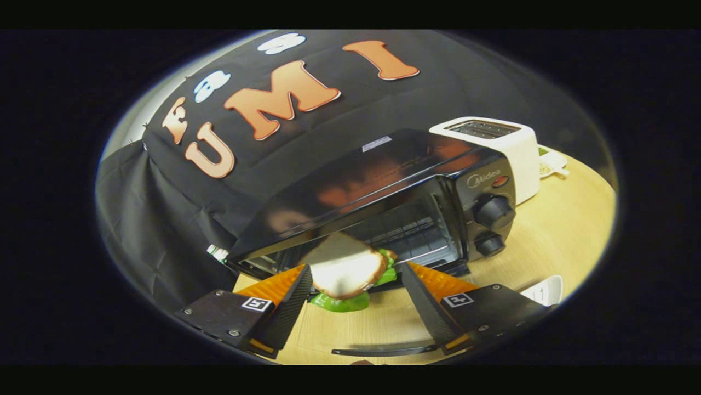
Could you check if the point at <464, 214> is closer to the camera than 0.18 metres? yep
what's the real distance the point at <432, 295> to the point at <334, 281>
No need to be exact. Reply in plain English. I'd say 0.14 metres.
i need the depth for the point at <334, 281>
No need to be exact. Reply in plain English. Around 0.20 metres.
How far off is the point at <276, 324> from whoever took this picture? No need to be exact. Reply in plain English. Maybe 0.06 metres.
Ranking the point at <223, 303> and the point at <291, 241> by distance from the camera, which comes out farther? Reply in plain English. The point at <291, 241> is the more distant one.
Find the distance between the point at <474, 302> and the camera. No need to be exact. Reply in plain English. Maybe 0.06 metres.
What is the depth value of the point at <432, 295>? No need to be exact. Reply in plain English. It's 0.08 metres away.
